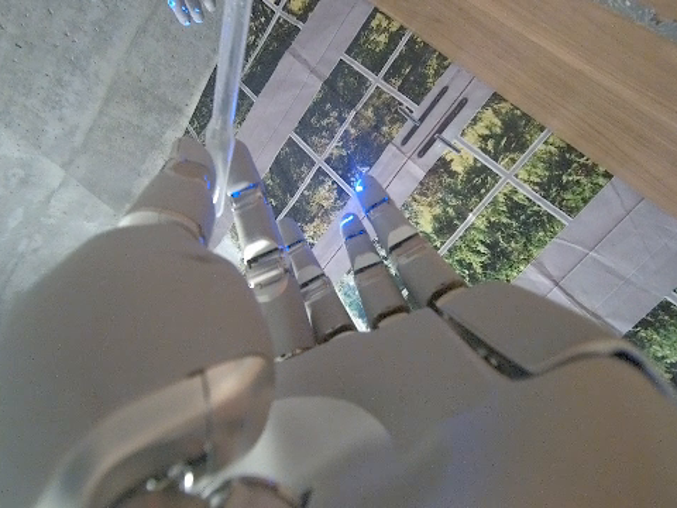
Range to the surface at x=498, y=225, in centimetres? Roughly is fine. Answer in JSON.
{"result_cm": 54}
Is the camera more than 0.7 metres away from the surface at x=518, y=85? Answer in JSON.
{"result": false}
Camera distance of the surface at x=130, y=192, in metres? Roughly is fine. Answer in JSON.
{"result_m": 1.02}
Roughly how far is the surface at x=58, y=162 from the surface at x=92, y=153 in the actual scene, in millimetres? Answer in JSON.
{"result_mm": 82}
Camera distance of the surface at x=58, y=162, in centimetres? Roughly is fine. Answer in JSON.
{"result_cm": 84}
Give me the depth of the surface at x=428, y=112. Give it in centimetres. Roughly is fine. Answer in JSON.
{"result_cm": 62}
